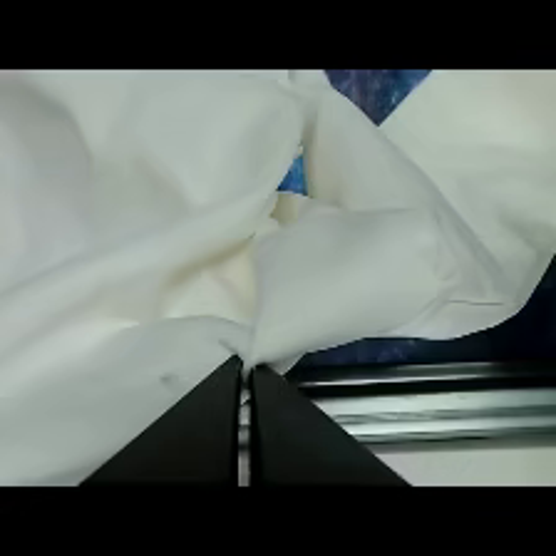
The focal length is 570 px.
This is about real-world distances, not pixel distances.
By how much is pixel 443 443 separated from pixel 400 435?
0.111 feet

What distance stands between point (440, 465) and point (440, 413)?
4.5cm

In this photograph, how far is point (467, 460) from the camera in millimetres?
458

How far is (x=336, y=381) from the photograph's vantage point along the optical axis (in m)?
0.46

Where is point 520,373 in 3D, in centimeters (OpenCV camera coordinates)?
(21.7, 5.3, 44.2)

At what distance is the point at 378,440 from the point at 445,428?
54 mm

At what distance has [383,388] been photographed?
0.45 metres

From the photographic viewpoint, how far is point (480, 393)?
0.45 meters

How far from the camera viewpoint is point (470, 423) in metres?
0.45

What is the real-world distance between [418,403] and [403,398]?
1.3 cm

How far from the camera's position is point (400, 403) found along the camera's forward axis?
0.45 m

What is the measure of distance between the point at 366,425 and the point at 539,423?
0.13 meters

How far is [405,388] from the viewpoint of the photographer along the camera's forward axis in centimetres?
45.2

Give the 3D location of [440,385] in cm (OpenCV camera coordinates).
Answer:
(15.8, 6.4, 44.9)

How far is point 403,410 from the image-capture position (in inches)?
17.94

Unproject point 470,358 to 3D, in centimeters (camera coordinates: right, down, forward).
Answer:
(17.9, 4.2, 44.4)

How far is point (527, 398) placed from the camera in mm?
445
